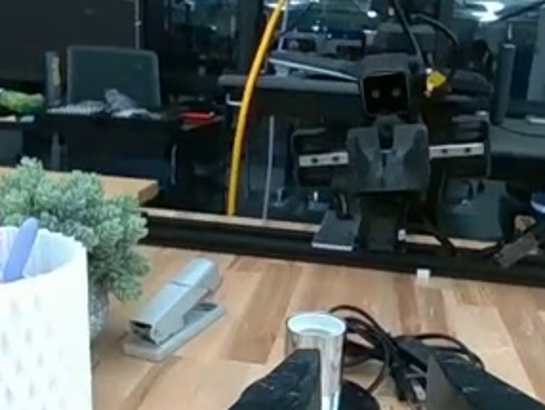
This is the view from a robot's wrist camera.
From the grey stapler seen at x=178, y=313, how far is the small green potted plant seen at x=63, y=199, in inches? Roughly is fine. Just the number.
5
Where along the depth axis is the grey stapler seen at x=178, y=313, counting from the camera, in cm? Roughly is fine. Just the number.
52
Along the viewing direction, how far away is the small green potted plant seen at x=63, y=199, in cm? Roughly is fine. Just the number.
45
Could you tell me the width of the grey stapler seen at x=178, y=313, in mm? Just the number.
49
